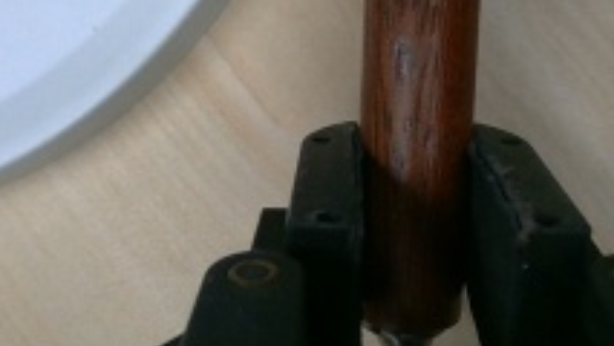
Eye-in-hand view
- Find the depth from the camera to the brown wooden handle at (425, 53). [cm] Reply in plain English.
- The estimated depth of the brown wooden handle at (425, 53) from the camera is 8.4 centimeters.
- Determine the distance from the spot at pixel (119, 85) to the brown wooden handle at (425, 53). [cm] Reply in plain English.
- Taking depth into account, the spot at pixel (119, 85) and the brown wooden handle at (425, 53) are 6.7 centimeters apart.
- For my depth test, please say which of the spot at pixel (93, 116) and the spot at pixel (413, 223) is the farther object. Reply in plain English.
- From the camera's viewpoint, the farther of the spot at pixel (93, 116) and the spot at pixel (413, 223) is the spot at pixel (93, 116).
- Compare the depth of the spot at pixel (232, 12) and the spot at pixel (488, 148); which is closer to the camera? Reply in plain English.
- Of the spot at pixel (232, 12) and the spot at pixel (488, 148), the shallower in depth is the spot at pixel (488, 148).
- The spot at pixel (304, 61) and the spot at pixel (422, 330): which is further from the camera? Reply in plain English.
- Between the spot at pixel (304, 61) and the spot at pixel (422, 330), the object deeper in the scene is the spot at pixel (304, 61).
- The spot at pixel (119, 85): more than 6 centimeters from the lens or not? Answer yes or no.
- Yes.
